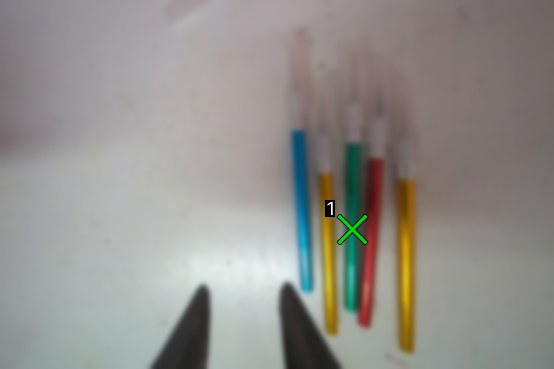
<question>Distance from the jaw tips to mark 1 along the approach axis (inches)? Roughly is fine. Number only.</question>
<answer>2</answer>
